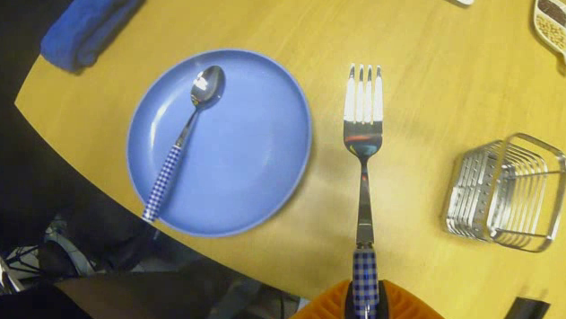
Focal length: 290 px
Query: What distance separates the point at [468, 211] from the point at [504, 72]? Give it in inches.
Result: 8.9
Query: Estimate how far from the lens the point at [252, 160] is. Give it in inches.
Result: 12.0
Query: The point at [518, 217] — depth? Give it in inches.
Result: 9.8
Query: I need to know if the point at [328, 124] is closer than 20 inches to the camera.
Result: Yes.
